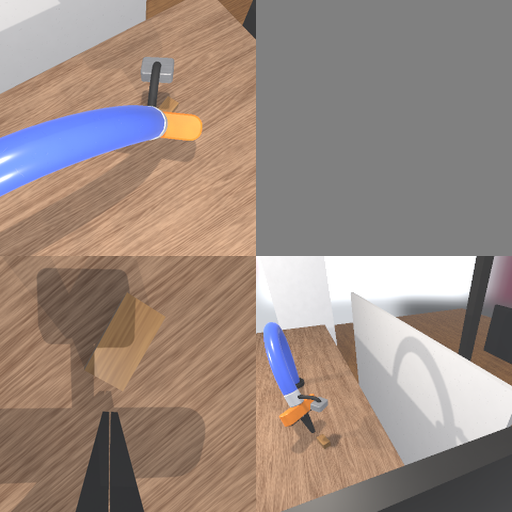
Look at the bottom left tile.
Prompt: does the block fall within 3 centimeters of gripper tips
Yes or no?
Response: No.

